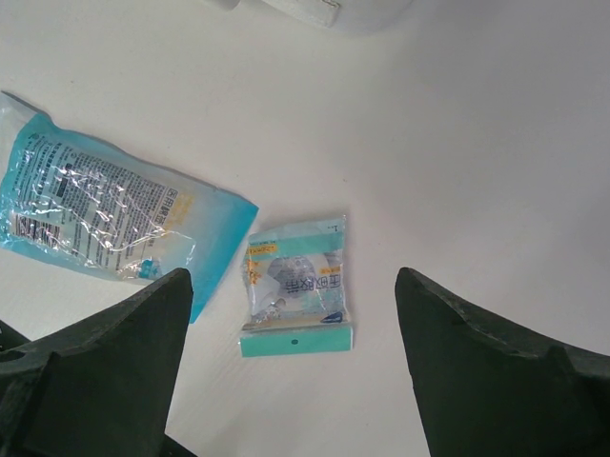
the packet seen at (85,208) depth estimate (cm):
25.1
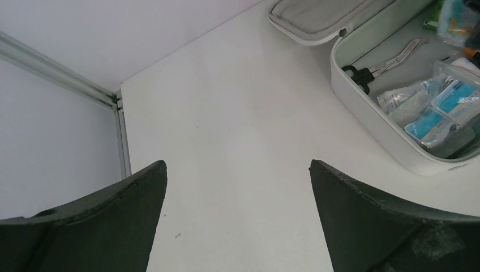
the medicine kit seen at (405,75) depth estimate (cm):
37.8
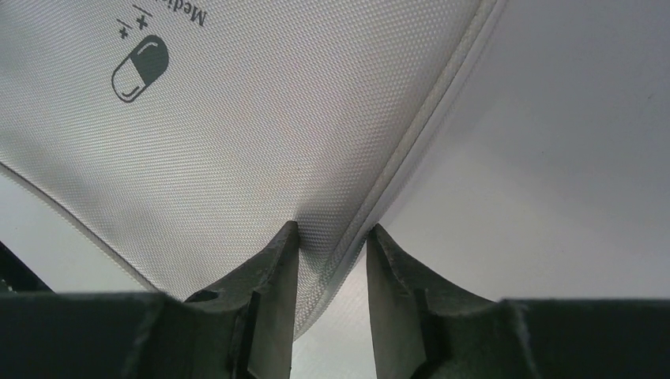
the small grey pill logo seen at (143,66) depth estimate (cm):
15.5
